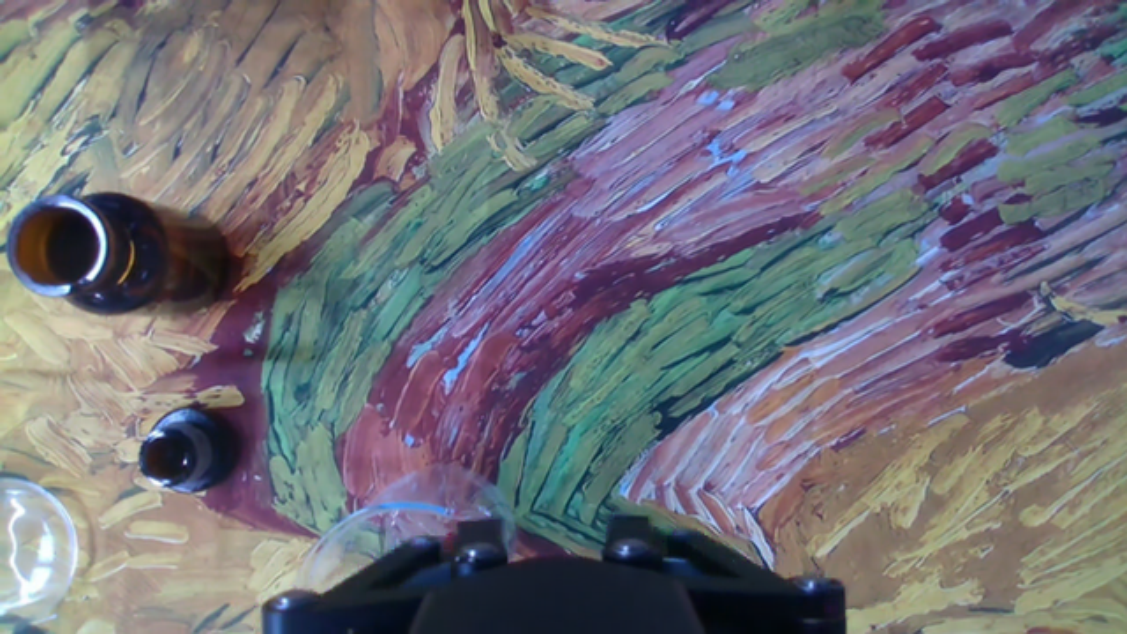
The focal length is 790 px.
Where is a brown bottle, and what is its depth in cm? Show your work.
Location: (108, 252)
Opposite edges: (117, 194), (117, 312)
Span in pixels = 312 - 194 = 118 px
True span ~ 5.2 cm
Depth = focal length * true span / span in pixels = 790 * 5.2 / 118 = 34.8 cm
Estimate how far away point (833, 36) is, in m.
0.426
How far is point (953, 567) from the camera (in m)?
0.421
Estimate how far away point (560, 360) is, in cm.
42.3
